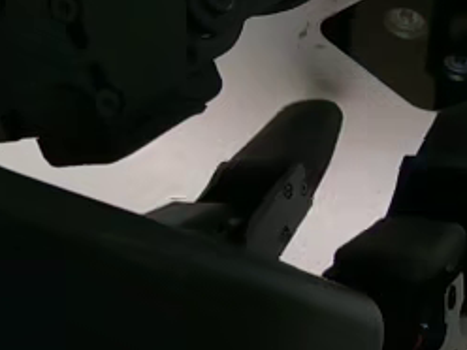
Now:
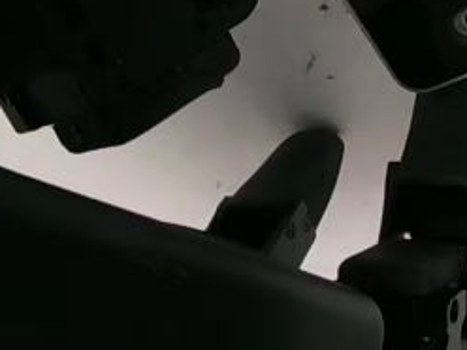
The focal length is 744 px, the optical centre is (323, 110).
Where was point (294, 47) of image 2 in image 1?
[292, 15]
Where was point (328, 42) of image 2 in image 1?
hidden
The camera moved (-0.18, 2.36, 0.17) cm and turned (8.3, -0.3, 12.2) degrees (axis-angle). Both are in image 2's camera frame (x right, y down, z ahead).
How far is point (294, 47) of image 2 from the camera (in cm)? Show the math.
Same point in image 1: (292, 15)
Lens distortion: small
Corrected for the turn = (292, 15) rotated by (-8.3, 0.3, -12.2) degrees = (288, 131)
Disparity in y = 131 - 47 = 84 px
Pixels from centre = 131 - 110 = 21 px
Depth = (focal length × move down - pixels from centre × move ahead) / disparity = (744 × 2.36 - 21 × 0.17) / 84 = (1755.84 - 3.57) / 84 = 1752.27 / 84 = 20.9 cm
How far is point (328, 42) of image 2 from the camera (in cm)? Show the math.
Same point in image 1: hidden, so can't triangulate
Depth ≈ 20.9 cm
